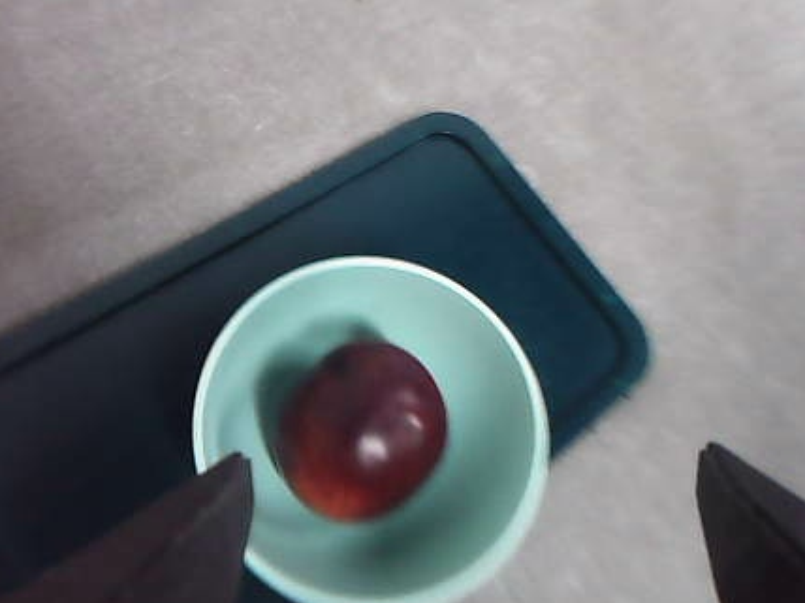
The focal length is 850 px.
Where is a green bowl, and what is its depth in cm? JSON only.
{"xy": [501, 493], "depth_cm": 31.4}
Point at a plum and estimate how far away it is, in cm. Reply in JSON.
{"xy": [362, 431], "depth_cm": 29.7}
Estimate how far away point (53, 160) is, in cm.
35.7
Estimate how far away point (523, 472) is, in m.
0.311
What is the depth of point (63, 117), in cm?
36.6
